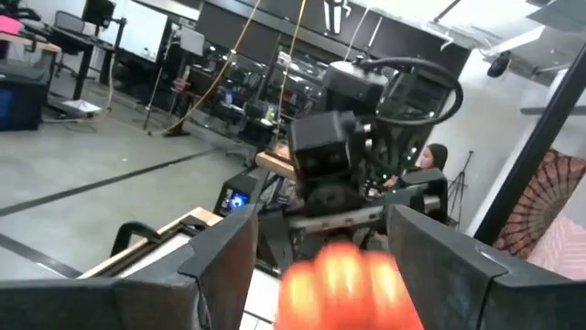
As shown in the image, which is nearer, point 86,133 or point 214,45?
point 86,133

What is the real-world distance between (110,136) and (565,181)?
5.02 meters

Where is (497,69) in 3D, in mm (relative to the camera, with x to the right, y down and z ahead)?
(3178, -1558, 4629)

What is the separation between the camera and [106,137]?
12.001 ft

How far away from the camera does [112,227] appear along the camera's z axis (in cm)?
211.7

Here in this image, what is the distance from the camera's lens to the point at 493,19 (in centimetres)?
400.6

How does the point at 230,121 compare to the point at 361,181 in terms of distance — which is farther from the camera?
the point at 230,121

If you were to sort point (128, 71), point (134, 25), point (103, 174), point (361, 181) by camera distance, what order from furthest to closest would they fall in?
point (128, 71) > point (134, 25) > point (103, 174) > point (361, 181)

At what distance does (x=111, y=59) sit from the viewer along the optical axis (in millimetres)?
4649

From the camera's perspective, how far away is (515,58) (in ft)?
14.96

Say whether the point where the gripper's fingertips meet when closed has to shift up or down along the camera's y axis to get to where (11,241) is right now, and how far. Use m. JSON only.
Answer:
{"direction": "down", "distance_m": 0.394}

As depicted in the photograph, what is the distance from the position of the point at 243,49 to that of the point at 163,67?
1314mm

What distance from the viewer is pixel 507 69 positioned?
466.2 cm

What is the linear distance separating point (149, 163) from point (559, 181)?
168.46 inches

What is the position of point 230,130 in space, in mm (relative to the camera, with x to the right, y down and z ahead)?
(-1130, -644, 5106)

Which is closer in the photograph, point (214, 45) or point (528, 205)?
point (528, 205)

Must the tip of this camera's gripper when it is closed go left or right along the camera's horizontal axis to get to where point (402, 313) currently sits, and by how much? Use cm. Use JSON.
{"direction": "right", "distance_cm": 4.5}

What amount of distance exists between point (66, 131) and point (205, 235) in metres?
4.20

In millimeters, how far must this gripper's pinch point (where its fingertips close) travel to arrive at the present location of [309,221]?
137

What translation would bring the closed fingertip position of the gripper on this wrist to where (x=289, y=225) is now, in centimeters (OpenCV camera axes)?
(-1.5, 2.8, 13.4)

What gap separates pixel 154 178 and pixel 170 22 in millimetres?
2734

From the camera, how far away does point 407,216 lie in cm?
9.3

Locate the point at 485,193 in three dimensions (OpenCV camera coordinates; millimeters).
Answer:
(3215, 436, 4988)

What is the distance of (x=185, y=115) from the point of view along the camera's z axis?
4.93 meters

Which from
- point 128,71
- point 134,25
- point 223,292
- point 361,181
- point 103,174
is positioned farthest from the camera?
point 128,71

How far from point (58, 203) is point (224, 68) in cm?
325.2

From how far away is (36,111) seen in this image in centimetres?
300.1
